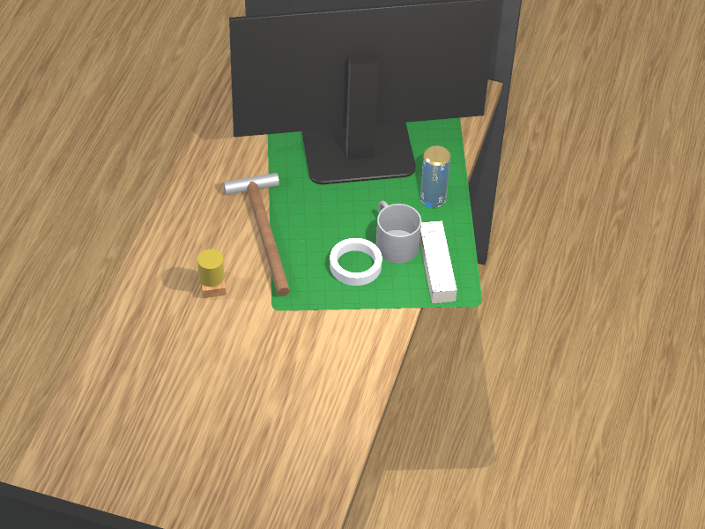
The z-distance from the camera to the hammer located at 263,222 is 3.5 metres.
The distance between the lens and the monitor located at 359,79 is 3.4 metres.
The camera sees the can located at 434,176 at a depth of 3.5 metres.
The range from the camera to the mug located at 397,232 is 3.5 metres.
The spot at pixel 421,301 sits 3.4 metres from the camera.
